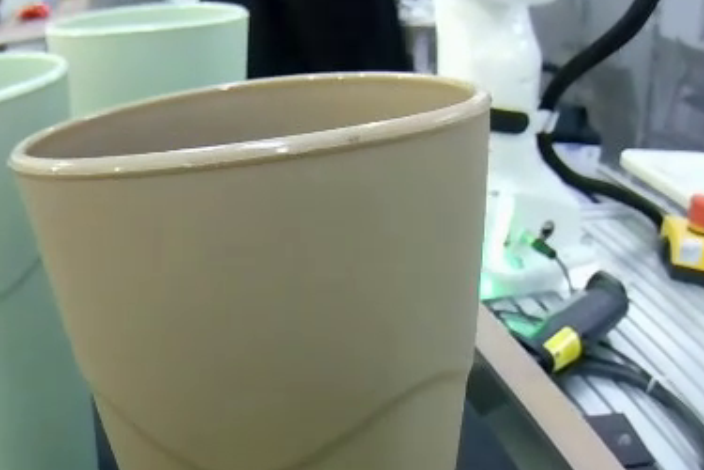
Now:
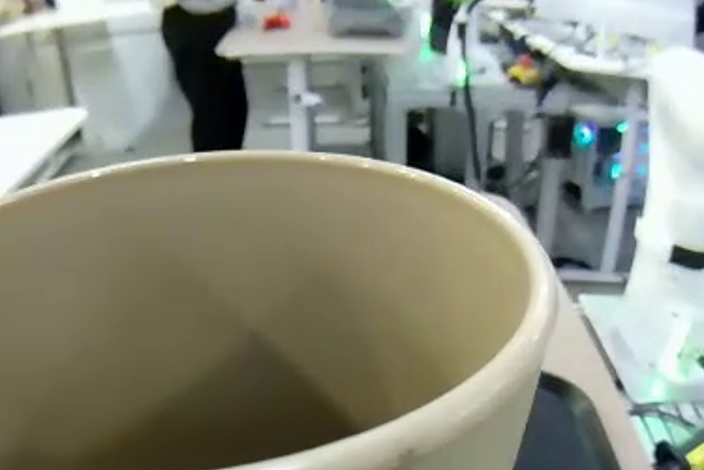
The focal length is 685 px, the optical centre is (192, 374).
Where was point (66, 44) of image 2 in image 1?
out of view
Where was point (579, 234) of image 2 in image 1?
hidden
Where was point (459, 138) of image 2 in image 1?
hidden
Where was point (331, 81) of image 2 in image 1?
hidden
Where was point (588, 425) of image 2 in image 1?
hidden
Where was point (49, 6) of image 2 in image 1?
out of view
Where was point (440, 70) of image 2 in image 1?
hidden
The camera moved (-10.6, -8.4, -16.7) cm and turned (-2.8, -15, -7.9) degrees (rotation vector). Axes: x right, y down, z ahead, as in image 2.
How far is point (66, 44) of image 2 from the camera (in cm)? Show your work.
Match in image 1: out of view, so can't triangulate
Depth by eye ~ 359.1 cm
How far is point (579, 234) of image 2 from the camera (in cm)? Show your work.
Match in image 1: hidden, so can't triangulate
Depth by eye ~ 245.1 cm
